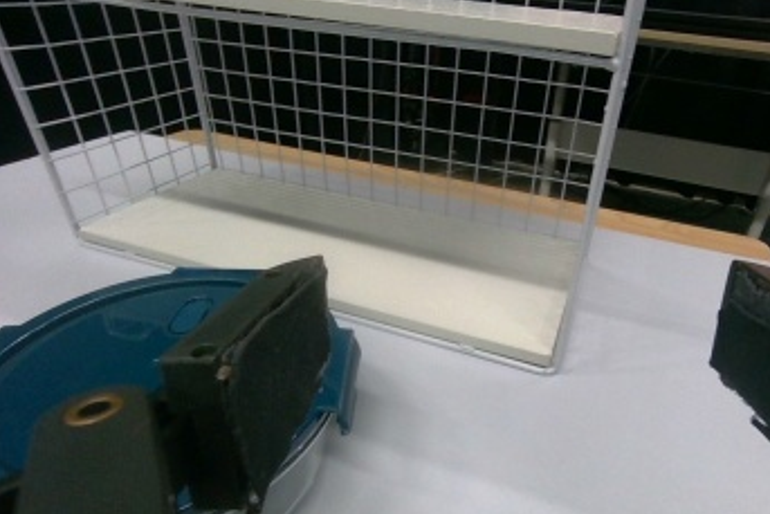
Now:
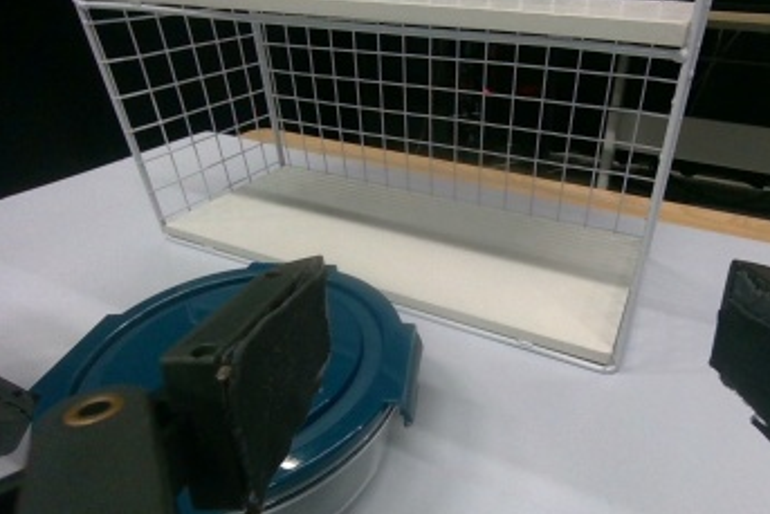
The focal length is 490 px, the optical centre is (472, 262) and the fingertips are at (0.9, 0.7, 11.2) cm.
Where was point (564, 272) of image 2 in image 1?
[505, 277]
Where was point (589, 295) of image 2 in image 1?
[530, 298]
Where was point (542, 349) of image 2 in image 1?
[482, 352]
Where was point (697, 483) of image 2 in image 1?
[636, 481]
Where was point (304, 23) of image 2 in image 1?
[237, 18]
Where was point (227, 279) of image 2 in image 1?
[146, 286]
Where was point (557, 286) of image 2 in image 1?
[499, 290]
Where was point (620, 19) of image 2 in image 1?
[556, 26]
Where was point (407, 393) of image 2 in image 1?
[343, 401]
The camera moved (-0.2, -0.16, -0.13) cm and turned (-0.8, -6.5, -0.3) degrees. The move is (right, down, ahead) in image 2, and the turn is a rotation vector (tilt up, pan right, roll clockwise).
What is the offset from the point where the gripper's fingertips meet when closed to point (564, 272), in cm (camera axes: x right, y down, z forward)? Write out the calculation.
Match in image 1: (505, 277)
Lens distortion: small
Corrected for the turn = (505, 277) rotated by (0.8, 6.5, 0.3) degrees = (561, 271)
Parallax in x = 561 - 564 = -3 px, too small to triangulate
Depth: about 37.2 cm
Right of the camera = (x - centre x) * depth / focal length = (564 - 472) * 37.2 / 490 = 7.0 cm
Down from the camera = (y - centre y) * depth / focal length = (272 - 262) * 37.2 / 490 = 0.8 cm
From the fingertips = (right, down, depth) - fingertips = (7.0, 0.8, 37.2) - (0.9, 0.7, 11.2) = (6.1, 0.1, 26.0) cm
Between the fingers? no
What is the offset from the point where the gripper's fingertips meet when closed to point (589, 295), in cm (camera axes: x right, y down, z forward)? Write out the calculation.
Match in image 1: (530, 298)
Lens distortion: small
Corrected for the turn = (530, 298) rotated by (0.8, 6.5, 0.3) degrees = (587, 292)
Parallax in y = 292 - 295 = -3 px, too small to triangulate
Depth: about 34.9 cm
Right of the camera = (x - centre x) * depth / focal length = (589 - 472) * 34.9 / 490 = 8.3 cm
Down from the camera = (y - centre y) * depth / focal length = (295 - 262) * 34.9 / 490 = 2.4 cm
From the fingertips = (right, down, depth) - fingertips = (8.3, 2.4, 34.9) - (0.9, 0.7, 11.2) = (7.4, 1.7, 23.7) cm
Between the fingers? no
